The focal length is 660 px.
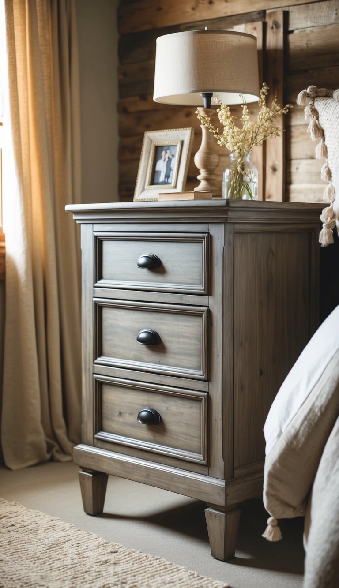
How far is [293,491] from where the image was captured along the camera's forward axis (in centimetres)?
136

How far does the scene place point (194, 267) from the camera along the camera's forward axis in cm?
176

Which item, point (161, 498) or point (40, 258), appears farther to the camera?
point (40, 258)

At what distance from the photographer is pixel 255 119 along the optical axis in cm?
247

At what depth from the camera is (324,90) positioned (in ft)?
5.93

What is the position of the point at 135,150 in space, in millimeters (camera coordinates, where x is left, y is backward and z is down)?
(152, -2953, -639)

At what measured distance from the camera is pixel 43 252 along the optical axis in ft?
8.74

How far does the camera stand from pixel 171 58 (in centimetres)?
215

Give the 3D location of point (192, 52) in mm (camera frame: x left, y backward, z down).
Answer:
(-73, -2102, -765)

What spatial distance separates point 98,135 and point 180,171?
0.62 metres

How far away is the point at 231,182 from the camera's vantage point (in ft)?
6.73

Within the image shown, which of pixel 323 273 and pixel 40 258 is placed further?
pixel 40 258

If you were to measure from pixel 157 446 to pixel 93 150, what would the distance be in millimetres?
1524

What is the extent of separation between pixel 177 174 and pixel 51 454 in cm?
123

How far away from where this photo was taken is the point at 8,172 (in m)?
2.54

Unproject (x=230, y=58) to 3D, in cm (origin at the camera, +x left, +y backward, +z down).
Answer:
(-19, -210, -75)

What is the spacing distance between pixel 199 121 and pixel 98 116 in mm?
508

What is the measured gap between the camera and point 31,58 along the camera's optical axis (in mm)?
2555

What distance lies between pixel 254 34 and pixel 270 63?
0.14 m

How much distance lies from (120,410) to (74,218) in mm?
618

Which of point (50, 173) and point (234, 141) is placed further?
point (50, 173)

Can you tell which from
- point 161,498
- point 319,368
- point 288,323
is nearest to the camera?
point 319,368

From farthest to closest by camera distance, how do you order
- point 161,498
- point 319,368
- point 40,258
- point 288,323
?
point 40,258, point 161,498, point 288,323, point 319,368
